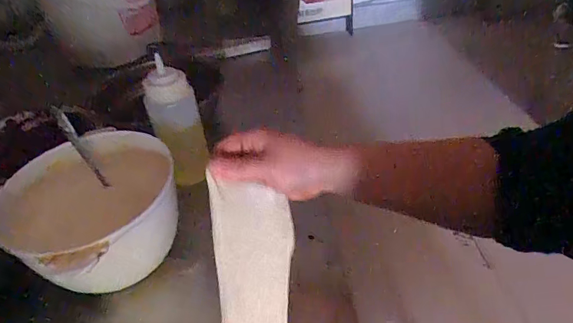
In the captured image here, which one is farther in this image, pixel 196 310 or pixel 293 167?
pixel 196 310

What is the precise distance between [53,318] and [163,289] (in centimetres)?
11.4

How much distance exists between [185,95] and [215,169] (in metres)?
0.200

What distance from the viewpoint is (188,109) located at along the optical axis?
1.778 feet

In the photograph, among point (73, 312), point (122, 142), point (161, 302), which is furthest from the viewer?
point (122, 142)

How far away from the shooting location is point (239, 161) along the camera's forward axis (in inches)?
14.94

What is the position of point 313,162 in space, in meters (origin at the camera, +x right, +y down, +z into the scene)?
(0.026, 0.001, 0.386)

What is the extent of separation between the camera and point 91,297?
426 mm

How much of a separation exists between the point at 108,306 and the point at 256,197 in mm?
209

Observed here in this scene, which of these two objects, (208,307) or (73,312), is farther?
(208,307)

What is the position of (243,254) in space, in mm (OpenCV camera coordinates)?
(-38, 83, 362)

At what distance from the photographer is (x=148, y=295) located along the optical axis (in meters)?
0.459

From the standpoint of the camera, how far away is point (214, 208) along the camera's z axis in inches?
14.56

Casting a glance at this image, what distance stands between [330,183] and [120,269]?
253 millimetres

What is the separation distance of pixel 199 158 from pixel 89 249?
22.6cm

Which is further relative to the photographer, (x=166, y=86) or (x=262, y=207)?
(x=166, y=86)

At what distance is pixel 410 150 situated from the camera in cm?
39.0

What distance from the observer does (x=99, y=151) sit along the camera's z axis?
1.677 feet

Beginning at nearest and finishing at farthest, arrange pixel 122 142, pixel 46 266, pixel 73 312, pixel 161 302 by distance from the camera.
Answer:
1. pixel 46 266
2. pixel 73 312
3. pixel 161 302
4. pixel 122 142

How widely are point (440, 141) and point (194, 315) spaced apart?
0.331 meters

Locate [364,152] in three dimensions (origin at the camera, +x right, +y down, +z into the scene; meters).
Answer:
(0.074, -0.009, 0.389)

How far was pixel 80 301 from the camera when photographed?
0.417m

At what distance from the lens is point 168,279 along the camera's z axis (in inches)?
18.90
